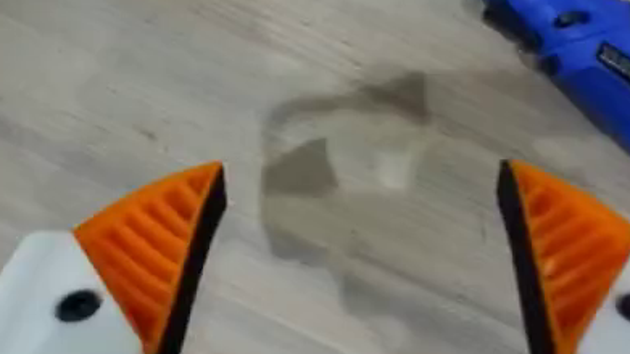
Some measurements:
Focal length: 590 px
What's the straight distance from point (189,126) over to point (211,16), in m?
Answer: 0.065 m
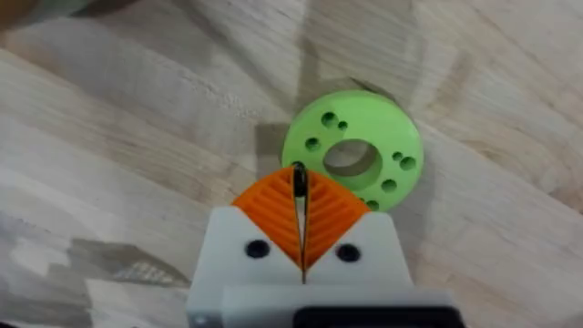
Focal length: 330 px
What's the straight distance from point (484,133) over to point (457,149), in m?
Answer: 0.019 m
